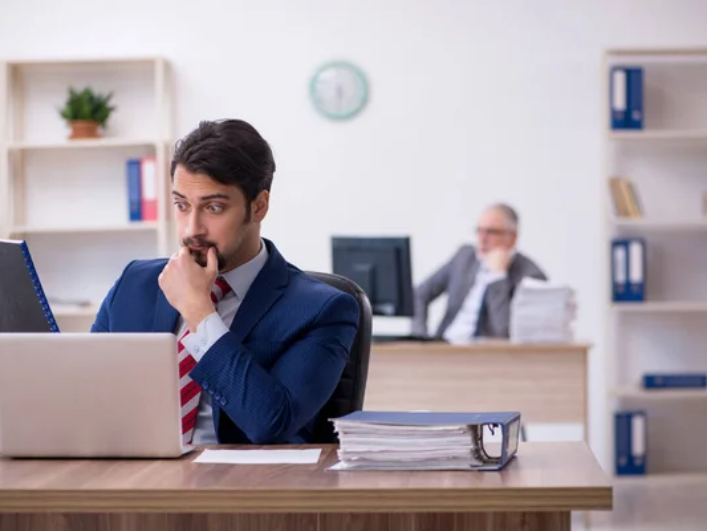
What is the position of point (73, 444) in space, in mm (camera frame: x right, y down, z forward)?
(-446, 285, 1918)

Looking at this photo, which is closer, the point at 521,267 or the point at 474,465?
the point at 474,465

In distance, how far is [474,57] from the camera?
6.24 m

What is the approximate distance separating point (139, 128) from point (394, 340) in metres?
2.07

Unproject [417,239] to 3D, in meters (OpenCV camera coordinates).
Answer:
(0.33, -0.13, 6.27)

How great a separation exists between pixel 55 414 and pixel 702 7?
511 cm

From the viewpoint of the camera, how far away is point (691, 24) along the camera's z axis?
6.21m

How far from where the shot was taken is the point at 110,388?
1.87 metres

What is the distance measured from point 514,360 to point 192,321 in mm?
2917

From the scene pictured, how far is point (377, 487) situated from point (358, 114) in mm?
4738

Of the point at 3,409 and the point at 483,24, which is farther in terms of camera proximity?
the point at 483,24

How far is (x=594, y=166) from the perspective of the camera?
6.24 metres

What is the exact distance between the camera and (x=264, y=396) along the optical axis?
214 centimetres

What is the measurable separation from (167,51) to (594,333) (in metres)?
2.68

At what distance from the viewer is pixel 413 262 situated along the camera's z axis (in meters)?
6.28

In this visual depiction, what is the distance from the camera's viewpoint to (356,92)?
20.5ft

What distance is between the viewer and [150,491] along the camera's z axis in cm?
168

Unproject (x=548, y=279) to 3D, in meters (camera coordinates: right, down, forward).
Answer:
(1.00, 0.07, 6.17)

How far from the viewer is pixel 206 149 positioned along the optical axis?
7.55 ft

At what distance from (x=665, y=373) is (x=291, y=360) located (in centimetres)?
419
